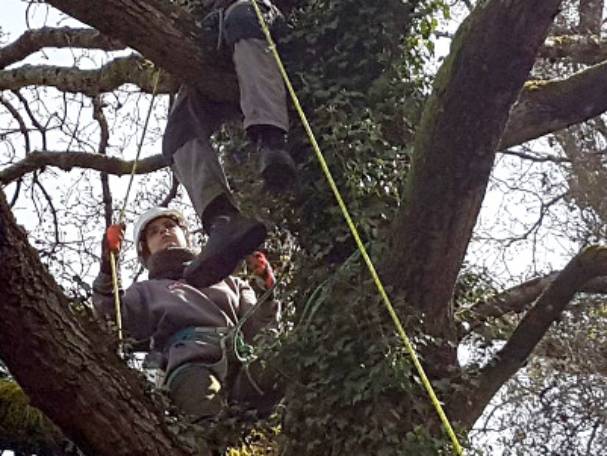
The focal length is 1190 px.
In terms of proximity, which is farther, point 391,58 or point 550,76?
point 550,76

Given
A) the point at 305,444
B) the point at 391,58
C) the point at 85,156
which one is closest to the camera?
the point at 305,444

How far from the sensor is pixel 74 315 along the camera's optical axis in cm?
343

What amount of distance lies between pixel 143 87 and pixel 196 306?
5.80 feet

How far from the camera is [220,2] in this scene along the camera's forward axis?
492cm

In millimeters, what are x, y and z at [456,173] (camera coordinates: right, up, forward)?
(482, 172, 3769)

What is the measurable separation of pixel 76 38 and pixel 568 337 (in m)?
3.11

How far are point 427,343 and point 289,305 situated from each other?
0.71 meters

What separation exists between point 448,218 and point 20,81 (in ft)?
11.0

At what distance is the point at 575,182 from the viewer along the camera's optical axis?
8.17 meters

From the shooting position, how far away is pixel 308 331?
424 centimetres

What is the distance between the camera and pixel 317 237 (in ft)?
14.9

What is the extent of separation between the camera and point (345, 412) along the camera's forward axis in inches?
158

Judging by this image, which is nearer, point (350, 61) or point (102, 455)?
point (102, 455)

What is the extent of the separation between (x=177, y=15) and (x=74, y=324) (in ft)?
5.59

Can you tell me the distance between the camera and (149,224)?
5.60m

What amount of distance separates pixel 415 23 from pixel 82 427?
2319mm

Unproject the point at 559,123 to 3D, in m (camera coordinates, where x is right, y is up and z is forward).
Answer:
(0.98, 0.40, 4.60)

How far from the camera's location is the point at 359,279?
4.18 m

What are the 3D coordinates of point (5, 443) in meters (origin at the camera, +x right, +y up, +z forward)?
(-1.13, -0.82, 4.50)

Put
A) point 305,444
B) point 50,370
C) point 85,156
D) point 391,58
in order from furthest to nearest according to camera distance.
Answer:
point 85,156 → point 391,58 → point 305,444 → point 50,370

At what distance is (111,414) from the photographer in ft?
11.2

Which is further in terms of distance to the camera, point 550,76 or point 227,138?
point 550,76
